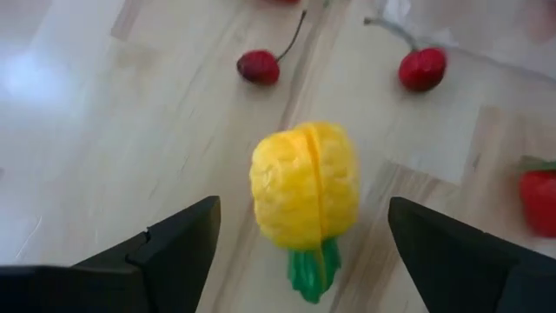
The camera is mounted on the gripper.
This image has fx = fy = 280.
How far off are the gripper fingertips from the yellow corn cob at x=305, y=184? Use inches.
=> 0.4 inches
